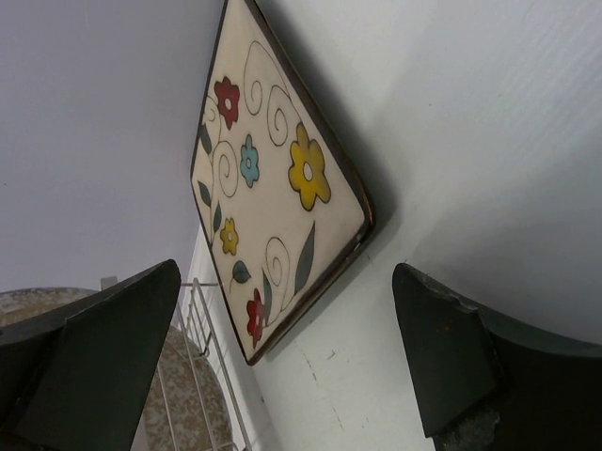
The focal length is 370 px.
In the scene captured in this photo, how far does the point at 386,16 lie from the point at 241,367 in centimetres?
33.2

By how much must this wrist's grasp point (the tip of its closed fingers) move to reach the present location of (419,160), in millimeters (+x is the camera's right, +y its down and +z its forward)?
(55, -46, 1)

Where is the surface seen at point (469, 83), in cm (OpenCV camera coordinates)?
(5.9, -5.2, 12.8)

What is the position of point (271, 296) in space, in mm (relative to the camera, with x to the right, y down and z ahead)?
(-21, 47, 264)

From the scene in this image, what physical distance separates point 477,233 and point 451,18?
7.8 cm

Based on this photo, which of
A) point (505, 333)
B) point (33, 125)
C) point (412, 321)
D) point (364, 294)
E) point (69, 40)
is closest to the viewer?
point (505, 333)

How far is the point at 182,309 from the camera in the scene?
58.3 cm

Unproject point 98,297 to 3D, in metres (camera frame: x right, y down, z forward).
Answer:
(-0.057, 0.019, 0.103)

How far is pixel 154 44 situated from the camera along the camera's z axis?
0.280 meters

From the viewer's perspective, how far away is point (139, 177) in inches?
14.91

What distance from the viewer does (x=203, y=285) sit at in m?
0.407

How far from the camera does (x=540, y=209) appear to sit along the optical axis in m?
0.112

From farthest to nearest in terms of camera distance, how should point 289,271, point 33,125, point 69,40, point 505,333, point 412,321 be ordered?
point 33,125 → point 69,40 → point 289,271 → point 412,321 → point 505,333

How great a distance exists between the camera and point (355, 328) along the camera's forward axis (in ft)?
0.658

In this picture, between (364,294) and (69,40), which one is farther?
(69,40)

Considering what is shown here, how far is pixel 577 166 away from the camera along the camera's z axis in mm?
102

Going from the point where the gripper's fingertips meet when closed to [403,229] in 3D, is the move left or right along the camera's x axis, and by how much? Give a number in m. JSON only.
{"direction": "right", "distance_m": 0.051}

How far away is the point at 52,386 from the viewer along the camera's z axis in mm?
75

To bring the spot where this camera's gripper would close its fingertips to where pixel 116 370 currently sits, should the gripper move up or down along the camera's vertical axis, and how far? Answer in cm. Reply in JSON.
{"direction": "down", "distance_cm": 2.2}

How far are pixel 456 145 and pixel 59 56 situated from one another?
28.1 centimetres

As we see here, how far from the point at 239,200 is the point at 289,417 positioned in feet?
0.580

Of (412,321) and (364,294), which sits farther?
(364,294)

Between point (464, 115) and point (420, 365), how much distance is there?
0.088 meters

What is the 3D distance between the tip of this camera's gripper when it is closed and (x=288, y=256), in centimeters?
8.6

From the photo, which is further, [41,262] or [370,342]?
[41,262]

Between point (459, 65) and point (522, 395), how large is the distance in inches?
4.40

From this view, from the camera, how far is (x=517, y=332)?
3.16 inches
